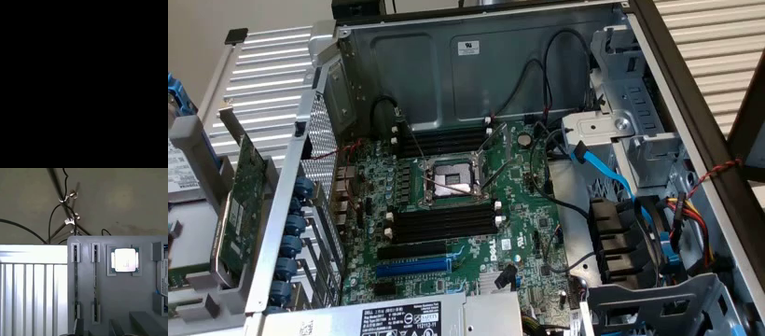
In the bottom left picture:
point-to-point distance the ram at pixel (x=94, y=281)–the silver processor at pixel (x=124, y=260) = 67 millimetres
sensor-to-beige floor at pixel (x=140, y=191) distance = 1213 millimetres
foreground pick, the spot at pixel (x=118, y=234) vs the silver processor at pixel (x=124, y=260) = The silver processor at pixel (x=124, y=260)
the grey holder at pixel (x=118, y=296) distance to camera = 325 millimetres
